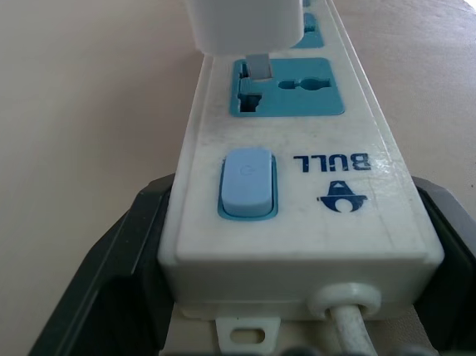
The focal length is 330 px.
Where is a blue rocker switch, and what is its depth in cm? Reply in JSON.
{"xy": [247, 192], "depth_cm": 7.1}
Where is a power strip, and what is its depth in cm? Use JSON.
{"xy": [350, 239], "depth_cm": 6.6}
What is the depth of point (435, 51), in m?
0.186
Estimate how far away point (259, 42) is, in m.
0.081
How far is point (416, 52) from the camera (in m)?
0.186
